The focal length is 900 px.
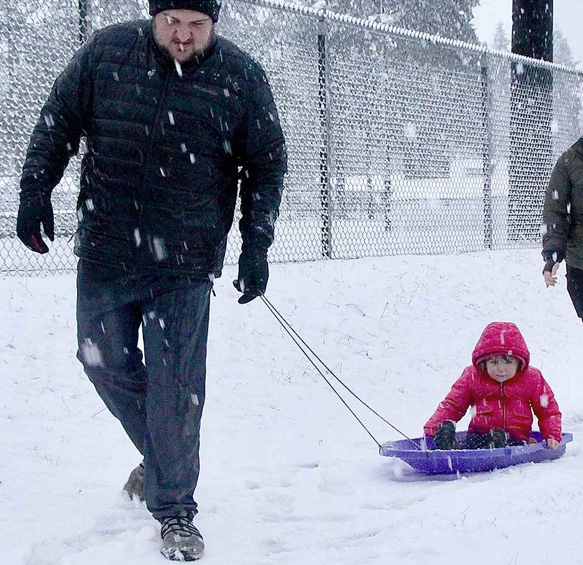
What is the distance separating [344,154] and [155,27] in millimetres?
5029

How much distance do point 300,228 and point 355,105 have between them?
146 centimetres

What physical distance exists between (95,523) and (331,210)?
4894 millimetres

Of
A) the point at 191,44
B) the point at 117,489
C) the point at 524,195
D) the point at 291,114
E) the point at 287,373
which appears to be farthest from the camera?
the point at 524,195

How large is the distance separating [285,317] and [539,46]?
698 cm

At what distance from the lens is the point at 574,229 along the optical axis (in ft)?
19.6

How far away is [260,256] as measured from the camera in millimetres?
3777

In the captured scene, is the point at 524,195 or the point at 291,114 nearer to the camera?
the point at 291,114

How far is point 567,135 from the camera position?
11.8m

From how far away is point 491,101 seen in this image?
10.5 metres

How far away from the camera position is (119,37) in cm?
374

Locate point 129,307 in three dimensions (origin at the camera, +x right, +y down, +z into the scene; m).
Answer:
(-0.68, 0.10, 3.84)

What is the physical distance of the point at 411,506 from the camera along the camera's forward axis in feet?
13.5

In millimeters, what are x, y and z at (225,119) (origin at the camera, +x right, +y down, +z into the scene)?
(-272, -669, 3737)

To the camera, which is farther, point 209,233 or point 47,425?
point 47,425

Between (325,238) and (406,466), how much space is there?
3723 mm

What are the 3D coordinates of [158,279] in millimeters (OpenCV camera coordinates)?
(-543, -14, 3728)

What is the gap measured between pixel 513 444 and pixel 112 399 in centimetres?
232

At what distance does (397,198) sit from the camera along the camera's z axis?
9.15 metres

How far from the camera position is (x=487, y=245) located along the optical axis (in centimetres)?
1045

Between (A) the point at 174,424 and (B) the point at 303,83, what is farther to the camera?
(B) the point at 303,83

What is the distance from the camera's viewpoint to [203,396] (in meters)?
3.82

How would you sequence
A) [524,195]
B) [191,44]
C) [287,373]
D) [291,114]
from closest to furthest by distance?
1. [191,44]
2. [287,373]
3. [291,114]
4. [524,195]
